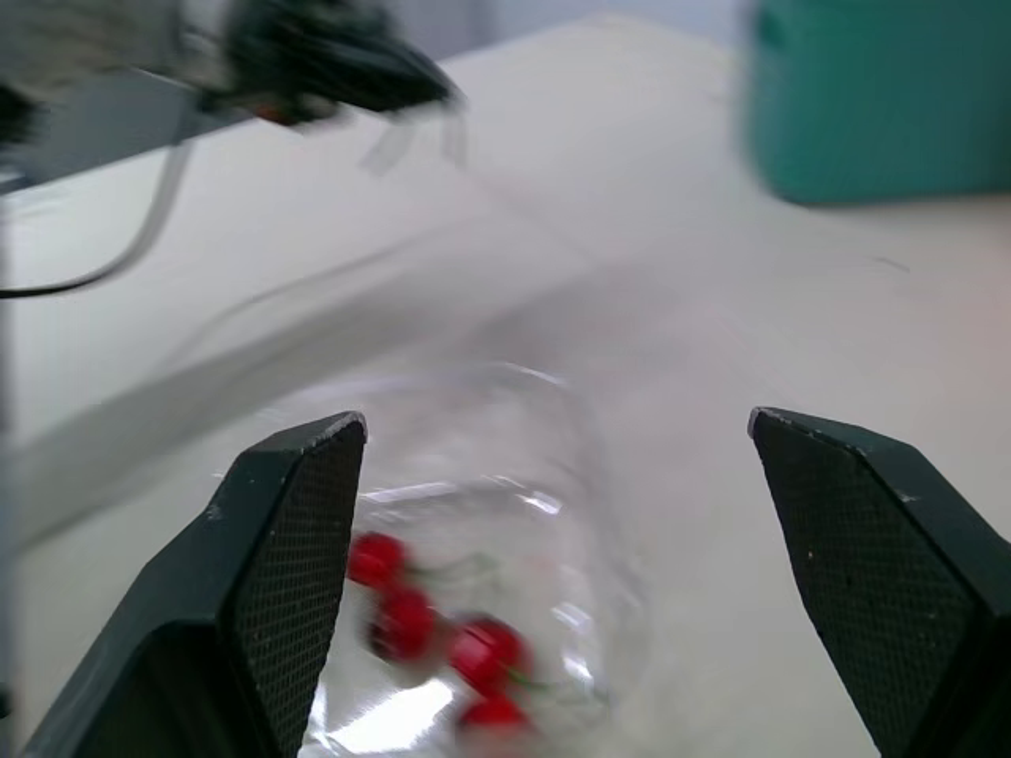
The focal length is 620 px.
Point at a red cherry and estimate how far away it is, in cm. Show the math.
Pixel: (376, 559)
Opposite edges: (369, 587), (384, 535)
Size in pixels = sqrt((384 - 369)^2 + (587 - 535)^2) = 54 px
Actual size: about 2.2 cm
Depth = focal length * actual size / size in pixels = 620 * 2.2 / 54 = 25.3 cm
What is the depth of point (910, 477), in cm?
6.9
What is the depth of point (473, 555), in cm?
29.1
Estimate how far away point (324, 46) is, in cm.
28.6
